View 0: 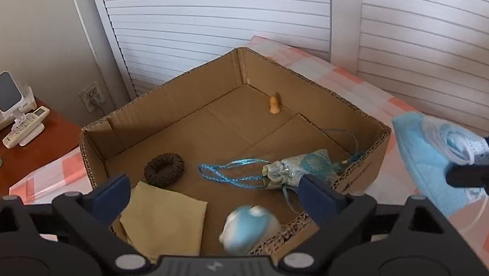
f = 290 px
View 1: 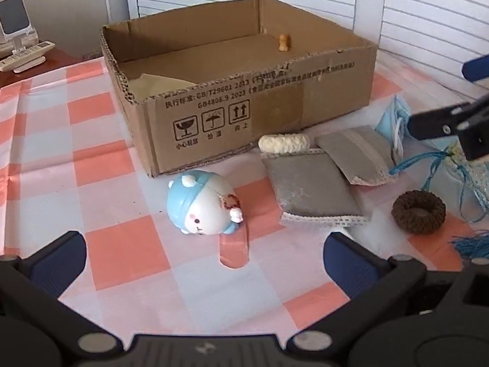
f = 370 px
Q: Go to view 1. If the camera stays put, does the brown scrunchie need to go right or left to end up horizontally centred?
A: left
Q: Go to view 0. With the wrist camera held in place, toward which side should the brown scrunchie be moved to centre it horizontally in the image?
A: right
